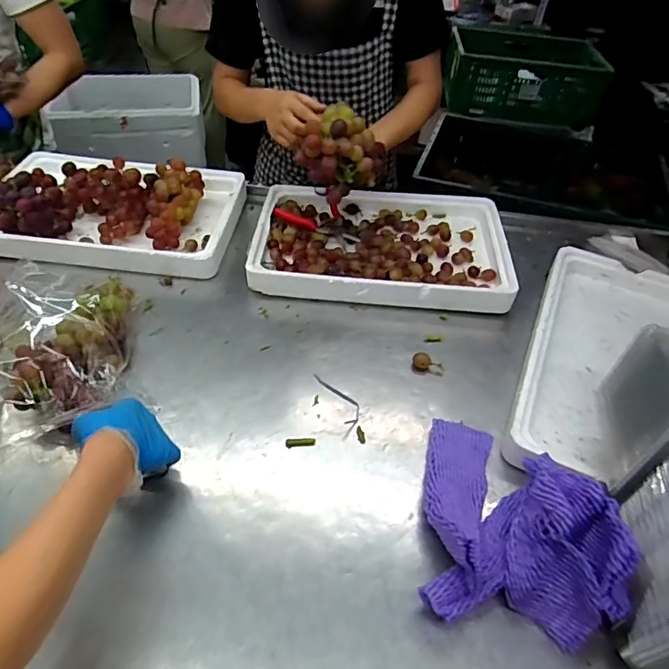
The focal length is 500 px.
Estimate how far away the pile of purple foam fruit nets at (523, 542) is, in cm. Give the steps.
Edge pixels: (449, 421), (449, 621)
True span ≈ 22.3 cm
Span in pixels = 621 - 421 = 200 px
Distance from the camera = focal length · true span / span in pixels = 500 · 22.3 / 200 = 55.8 cm
